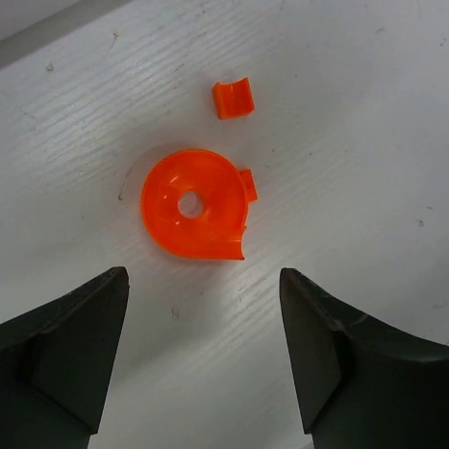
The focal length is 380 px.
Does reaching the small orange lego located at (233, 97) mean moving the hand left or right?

right

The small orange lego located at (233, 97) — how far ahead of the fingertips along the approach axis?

83 mm

